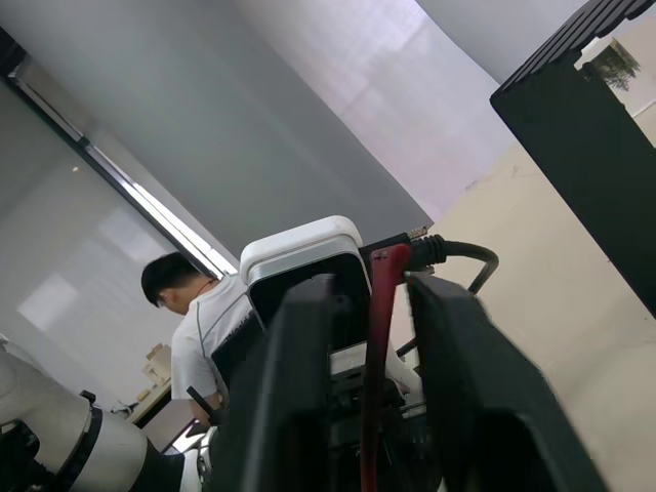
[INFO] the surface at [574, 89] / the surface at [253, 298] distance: 0.16m
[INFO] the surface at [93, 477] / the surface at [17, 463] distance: 0.04m
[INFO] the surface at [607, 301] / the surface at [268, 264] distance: 0.27m
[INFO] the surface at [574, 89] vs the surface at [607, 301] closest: the surface at [574, 89]
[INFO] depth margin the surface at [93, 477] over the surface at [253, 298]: 0.11m
